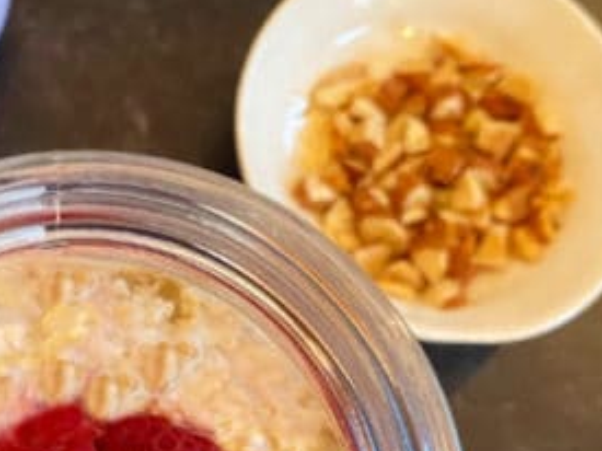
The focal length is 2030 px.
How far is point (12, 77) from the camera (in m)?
0.319
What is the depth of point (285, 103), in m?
0.315
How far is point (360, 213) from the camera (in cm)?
31.3
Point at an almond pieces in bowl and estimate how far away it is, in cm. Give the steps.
Pixel: (432, 171)
Opposite edges: (303, 136), (565, 206)
Apparent size = √((565 - 303)² + (206 - 136)²) = 271 px
True size ≈ 4.2 cm
Distance from the camera = focal length × true size / apparent size = 2030 × 4.2 / 271 = 31.5 cm
